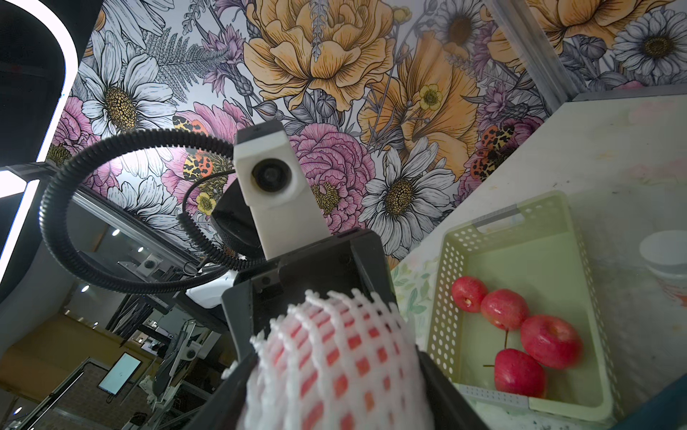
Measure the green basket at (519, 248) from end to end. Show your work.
True span ≈ 29.2 cm
Edges: (487, 215), (531, 409)
Span in pixels = √((531 − 487)² + (409 − 215)²) = 199 px
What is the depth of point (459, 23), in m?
0.565
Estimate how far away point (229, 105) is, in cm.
62.1
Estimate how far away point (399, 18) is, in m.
0.561
